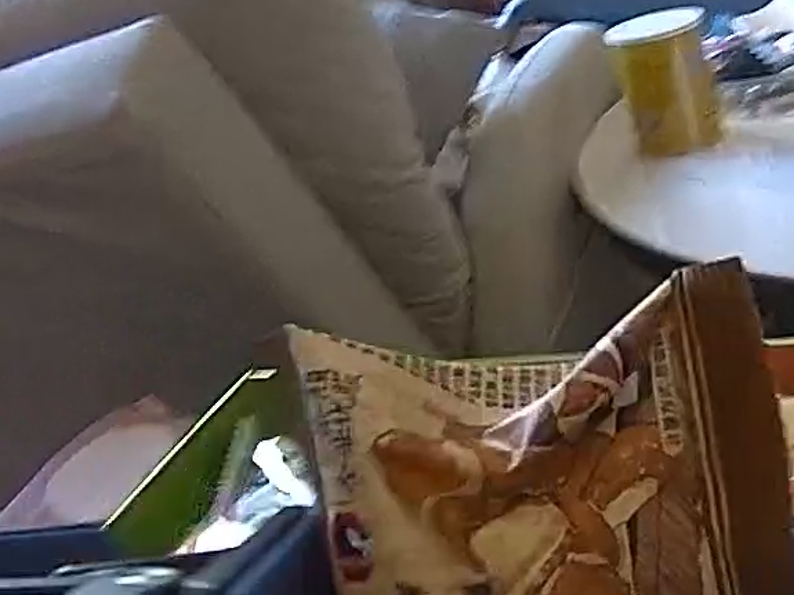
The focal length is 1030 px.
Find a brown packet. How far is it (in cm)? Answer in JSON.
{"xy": [566, 565], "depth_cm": 12.6}
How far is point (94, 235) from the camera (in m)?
0.501
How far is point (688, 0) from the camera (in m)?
2.219
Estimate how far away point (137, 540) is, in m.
0.261
